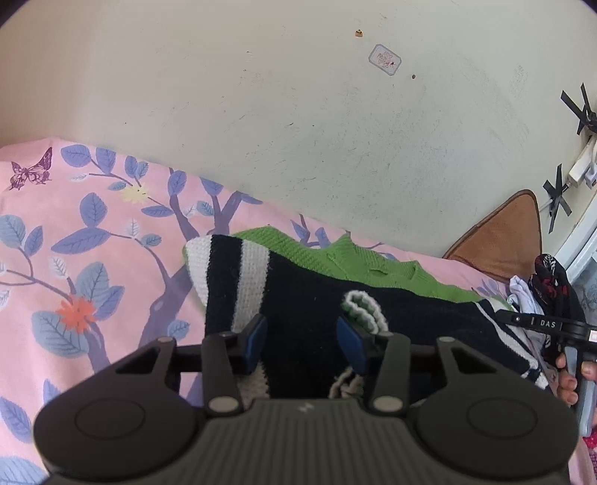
Operator: For the wall located at (485, 149) and the pink floral bedsheet located at (75, 231), whose distance to the camera is larger?
Robot: the wall
Operator: Distance of the spot at (251, 310) from camera < 7 centimeters?
Robot: no
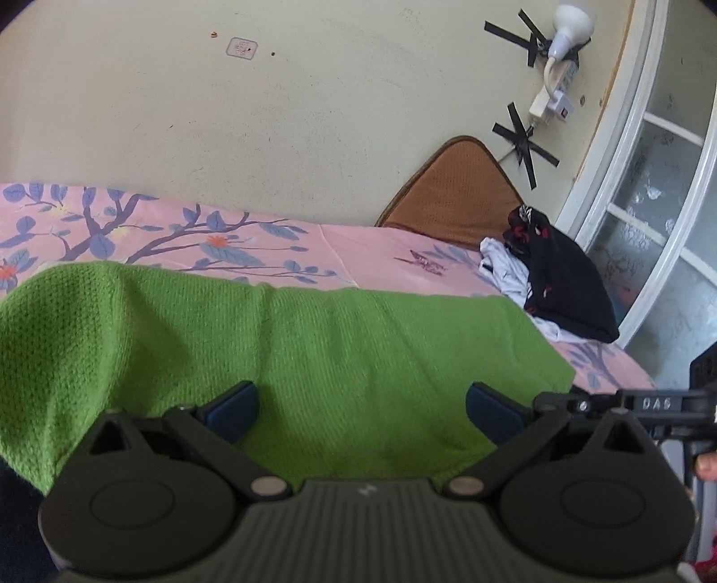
Operator: For the pink floral bed sheet located at (386, 251) and the green knitted cloth located at (314, 350), whose distance to the camera is larger?
Robot: the pink floral bed sheet
Operator: Distance of the brown cushion located at (453, 193) from camera < 70 centimeters?
Robot: yes
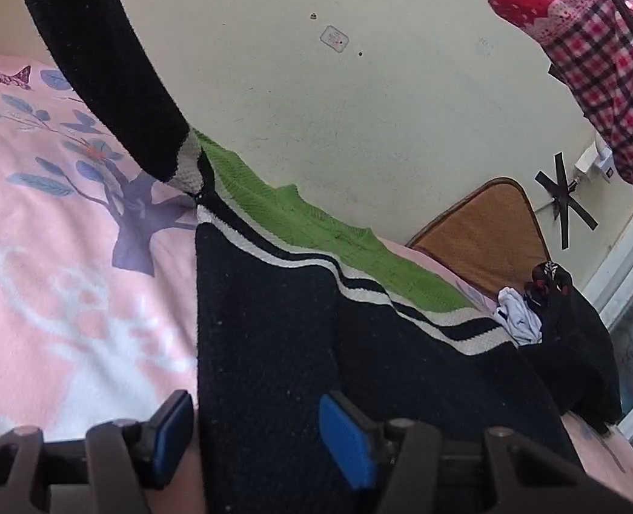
Operator: For the spot at (510, 209) and the spot at (117, 232), whose distance to the camera is larger?
Robot: the spot at (510, 209)
Operator: Distance of the spot at (152, 392) from camera < 9 centimeters?
Robot: no
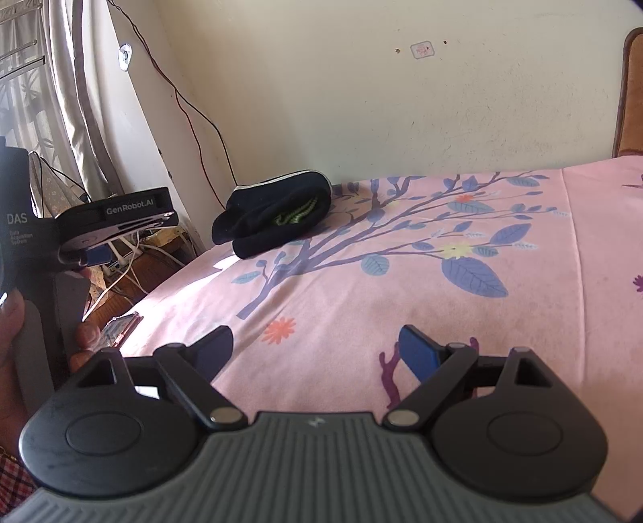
Operator: For the spot at (488, 202) and the sheet located at (442, 302), whose distance to the camera is larger?
Robot: the spot at (488, 202)
Operator: Distance of the spot at (161, 117) from camera < 27 centimeters?
Robot: no
